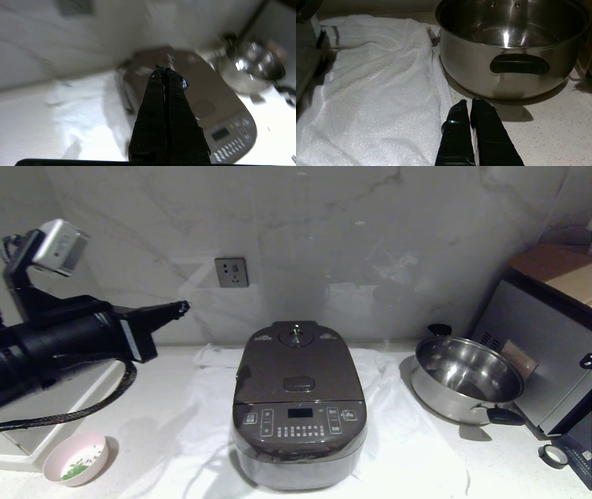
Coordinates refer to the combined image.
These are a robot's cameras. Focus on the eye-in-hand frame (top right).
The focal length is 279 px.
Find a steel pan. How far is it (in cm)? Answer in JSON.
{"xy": [512, 37], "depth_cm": 55.9}
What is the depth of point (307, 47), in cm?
45.4
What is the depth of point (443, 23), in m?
0.48
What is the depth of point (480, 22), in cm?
56.5
